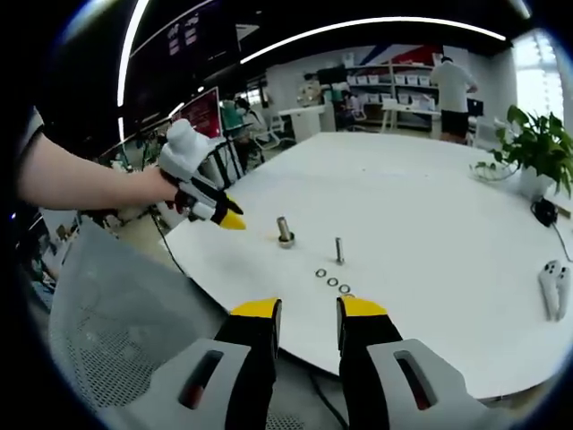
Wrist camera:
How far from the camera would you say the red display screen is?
67.5 centimetres
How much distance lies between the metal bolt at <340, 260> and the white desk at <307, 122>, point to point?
329.9 centimetres
